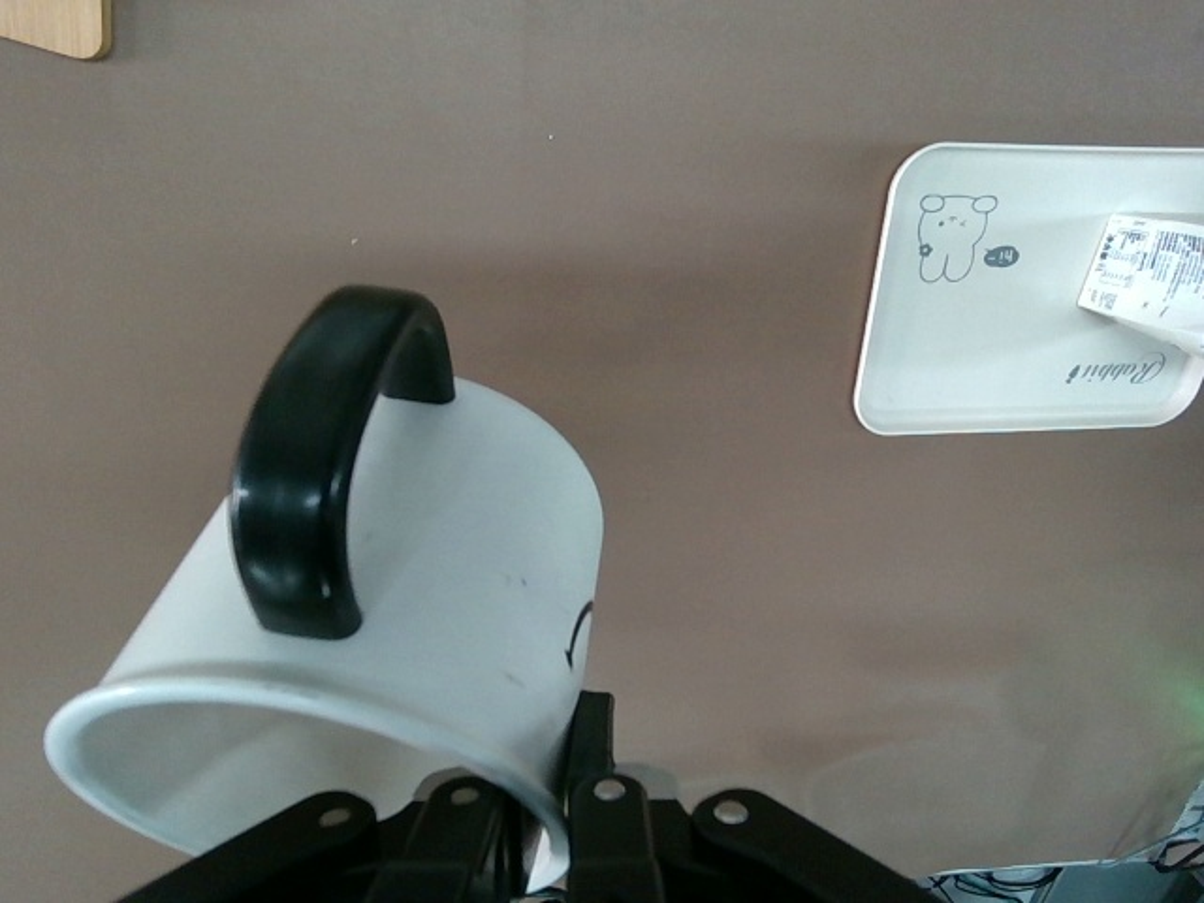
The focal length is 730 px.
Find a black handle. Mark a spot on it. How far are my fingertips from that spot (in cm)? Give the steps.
Where the fingertips would meet: pixel (562, 735), depth ≈ 16.4 cm
Black handle: pixel (369, 339), depth ≈ 10.9 cm
Forward = object depth − fingertip depth = 10.9 − 16.4 = -5.5 cm
Right of the fingertips ≈ -2.5 cm
Down from the fingertips ≈ -8.0 cm
Total distance = √(forward² + right² + down²) = √((-5.5)² + (-2.5)² + (-8.0)²) = 10.0 cm
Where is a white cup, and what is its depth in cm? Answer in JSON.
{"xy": [222, 719], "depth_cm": 16.3}
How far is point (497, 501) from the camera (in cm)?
14.5
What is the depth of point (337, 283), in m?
0.490
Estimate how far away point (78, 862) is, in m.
0.693
